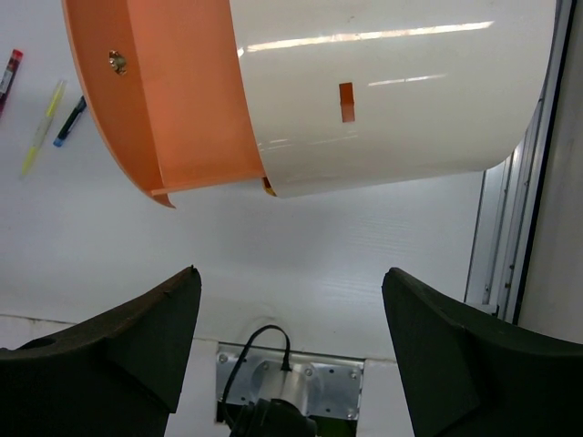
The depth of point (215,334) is 19.8 in.
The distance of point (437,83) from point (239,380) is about 16.9 in.
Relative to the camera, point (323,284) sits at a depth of 18.6 in.
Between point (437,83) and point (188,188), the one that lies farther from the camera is point (188,188).
